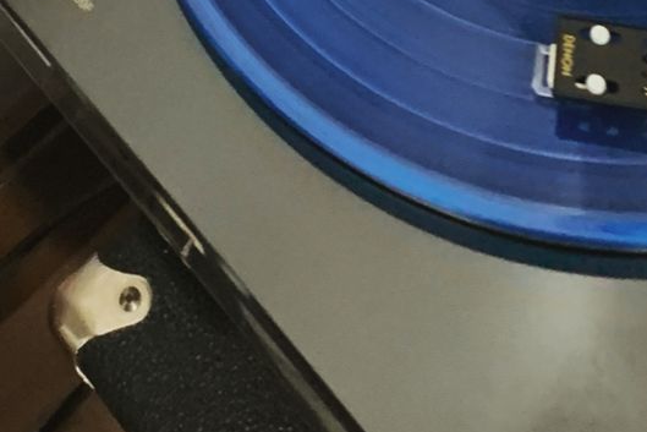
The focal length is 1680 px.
From where the picture was taken, the metal hardware on case at (99,304) is about 0.569 metres away.
